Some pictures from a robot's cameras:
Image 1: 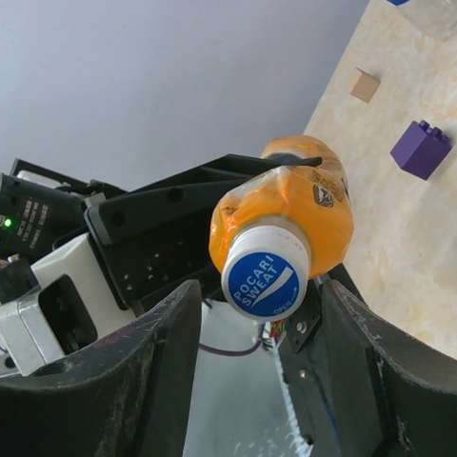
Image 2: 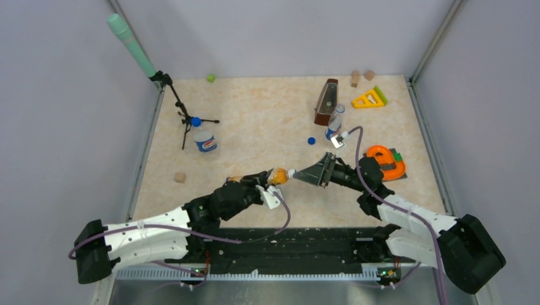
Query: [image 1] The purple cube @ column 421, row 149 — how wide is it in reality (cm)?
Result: 4.4 centimetres
